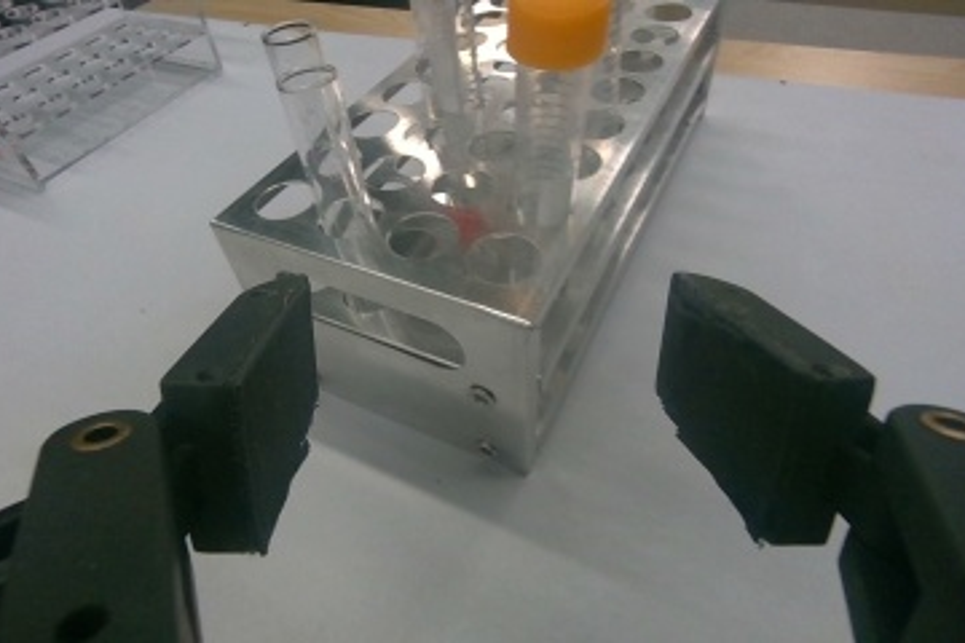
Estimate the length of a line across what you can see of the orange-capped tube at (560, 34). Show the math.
Actual size ~ 2.0 cm
Edge pixels: (507, 34), (607, 34)
Apparent size = 607 - 507 = 100 px
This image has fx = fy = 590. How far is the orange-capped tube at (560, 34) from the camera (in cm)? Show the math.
Distance = focal length * actual size / apparent size = 590 * 2.0 / 100 = 11.8 cm
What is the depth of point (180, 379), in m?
0.07
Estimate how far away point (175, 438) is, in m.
0.07
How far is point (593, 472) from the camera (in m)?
0.19
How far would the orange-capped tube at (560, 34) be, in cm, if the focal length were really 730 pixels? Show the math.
Distance = focal length * actual size / apparent size = 730 * 2.0 / 100 = 14.6 cm
